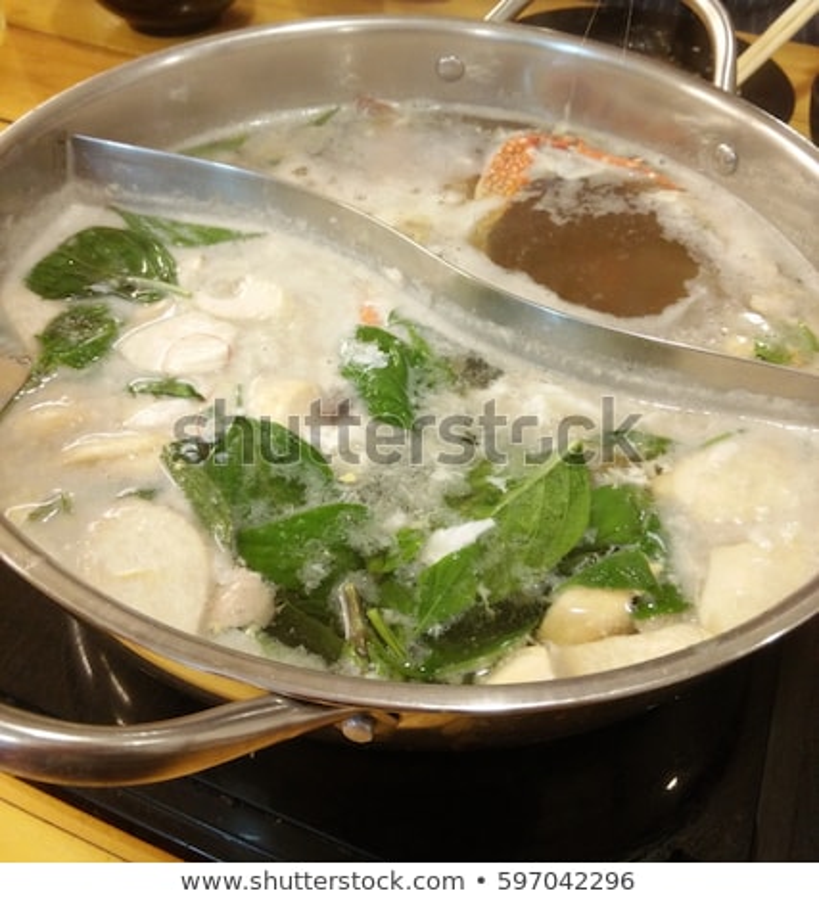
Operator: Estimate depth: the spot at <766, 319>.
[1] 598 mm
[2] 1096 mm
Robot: 1
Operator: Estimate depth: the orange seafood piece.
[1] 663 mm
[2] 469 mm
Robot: 1
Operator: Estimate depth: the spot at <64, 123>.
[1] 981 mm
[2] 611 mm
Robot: 2
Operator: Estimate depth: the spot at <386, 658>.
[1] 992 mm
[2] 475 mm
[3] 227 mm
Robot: 2
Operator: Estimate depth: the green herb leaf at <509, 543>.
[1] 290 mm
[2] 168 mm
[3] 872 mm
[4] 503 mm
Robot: 4
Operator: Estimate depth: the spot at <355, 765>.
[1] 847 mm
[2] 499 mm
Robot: 2
